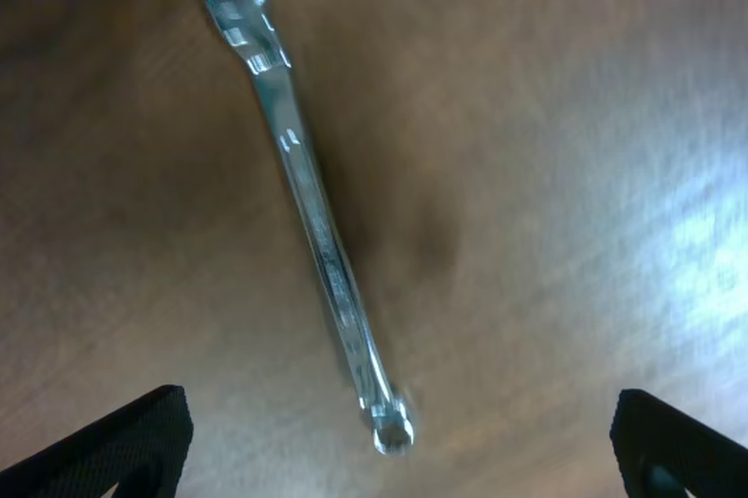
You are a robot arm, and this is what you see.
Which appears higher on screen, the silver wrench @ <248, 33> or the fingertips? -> the silver wrench @ <248, 33>
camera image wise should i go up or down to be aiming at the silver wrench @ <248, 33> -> up
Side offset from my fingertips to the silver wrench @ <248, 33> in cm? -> left by 4.3 centimetres
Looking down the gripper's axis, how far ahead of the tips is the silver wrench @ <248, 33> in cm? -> 6.8 centimetres
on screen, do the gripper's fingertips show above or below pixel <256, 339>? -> below
